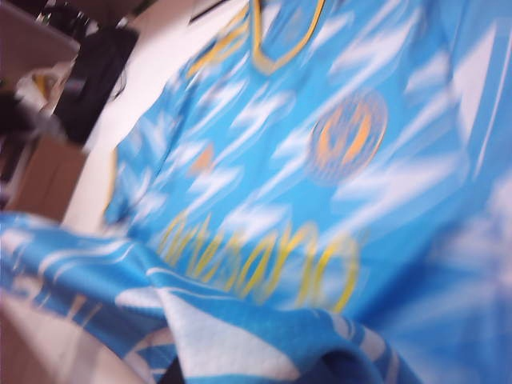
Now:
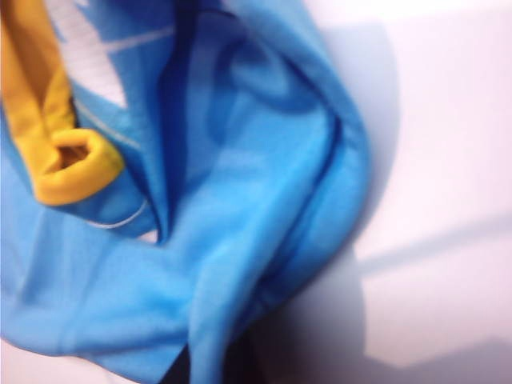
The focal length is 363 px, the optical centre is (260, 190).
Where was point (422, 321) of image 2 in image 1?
out of view
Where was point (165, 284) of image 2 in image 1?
out of view
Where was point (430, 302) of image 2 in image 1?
out of view
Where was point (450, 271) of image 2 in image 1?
out of view
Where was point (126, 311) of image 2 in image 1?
out of view
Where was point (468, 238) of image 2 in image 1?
out of view
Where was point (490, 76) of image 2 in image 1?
out of view
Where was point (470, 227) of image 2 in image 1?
out of view
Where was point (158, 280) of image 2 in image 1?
out of view
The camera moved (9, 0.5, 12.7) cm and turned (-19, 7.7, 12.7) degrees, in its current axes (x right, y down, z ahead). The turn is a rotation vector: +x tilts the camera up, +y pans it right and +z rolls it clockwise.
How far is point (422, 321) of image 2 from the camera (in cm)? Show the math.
Match in image 1: out of view, so can't triangulate
Depth ≈ 7.3 cm
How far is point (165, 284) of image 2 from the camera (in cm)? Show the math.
Match in image 1: out of view, so can't triangulate
Depth ≈ 11.1 cm
